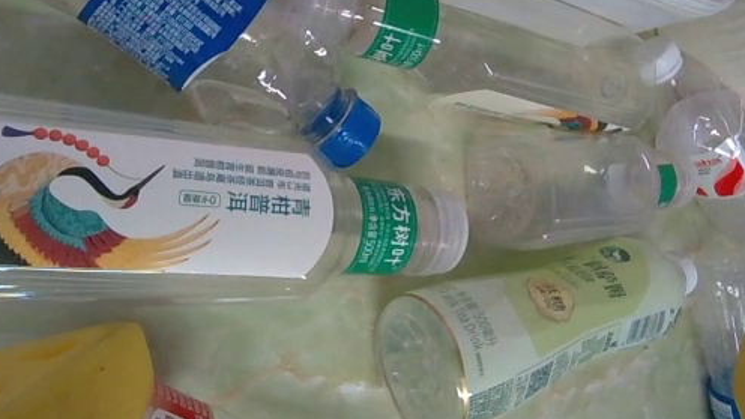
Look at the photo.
From the fingertips, the nearer of the blue cap at (350, 132) and the crane drawing at (71, 211) is the crane drawing.
From the fingertips, the distance to the pale-green-label bottle at (539, 338) comes to 18.8 centimetres.
